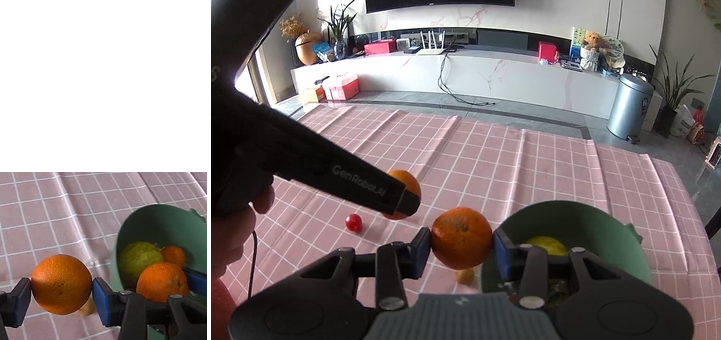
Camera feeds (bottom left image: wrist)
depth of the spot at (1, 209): 33.8 centimetres
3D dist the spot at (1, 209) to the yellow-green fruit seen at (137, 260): 22.5 centimetres
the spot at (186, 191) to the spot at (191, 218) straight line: 19.1 centimetres
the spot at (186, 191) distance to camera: 50.2 centimetres
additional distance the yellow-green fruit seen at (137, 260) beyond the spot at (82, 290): 15.7 centimetres
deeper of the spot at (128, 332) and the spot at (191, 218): the spot at (191, 218)
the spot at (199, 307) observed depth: 9.2 centimetres
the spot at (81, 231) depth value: 35.8 centimetres
